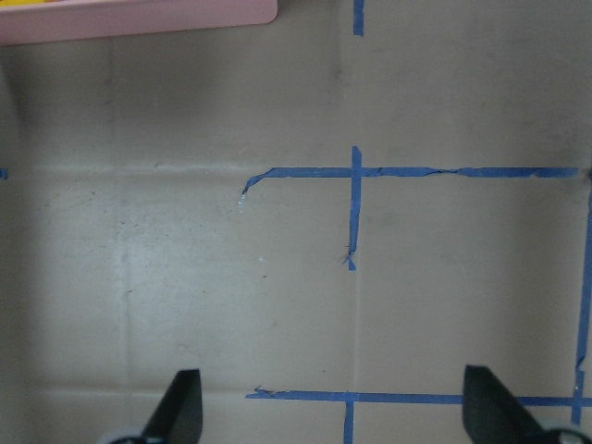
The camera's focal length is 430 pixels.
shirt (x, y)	no shirt in view
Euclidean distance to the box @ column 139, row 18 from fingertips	359 mm
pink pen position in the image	not visible
